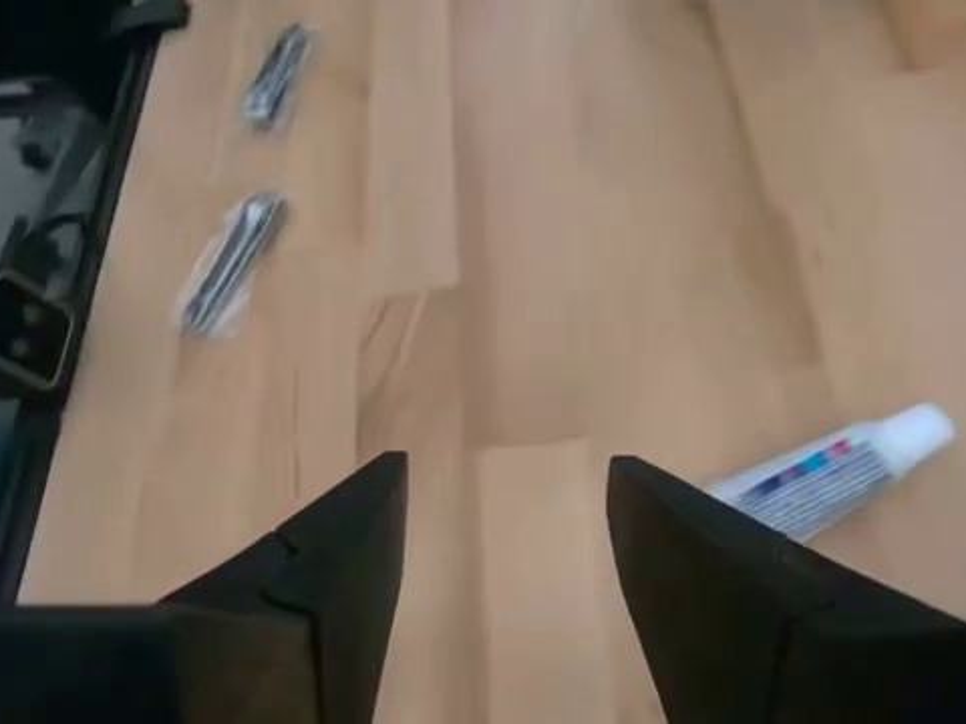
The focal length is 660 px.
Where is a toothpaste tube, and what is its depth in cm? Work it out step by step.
Pixel: (828, 477)
Endpoints: (821, 439), (851, 509)
Apparent span = sqrt((851 - 821)^2 + (509 - 439)^2) = 76 px
Actual span ≈ 2.3 cm
Distance from the camera = focal length * actual span / apparent span = 660 * 2.3 / 76 = 20.0 cm
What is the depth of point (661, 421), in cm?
24.8
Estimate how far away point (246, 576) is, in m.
0.065
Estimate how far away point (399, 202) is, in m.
0.322
